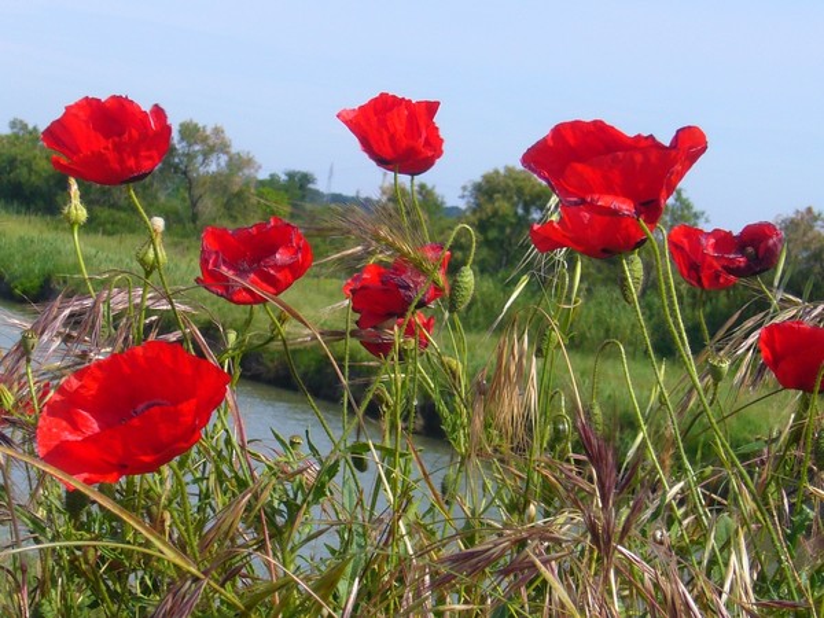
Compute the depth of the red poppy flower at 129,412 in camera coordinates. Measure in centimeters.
76.7 cm
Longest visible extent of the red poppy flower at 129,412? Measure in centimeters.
7.3 cm
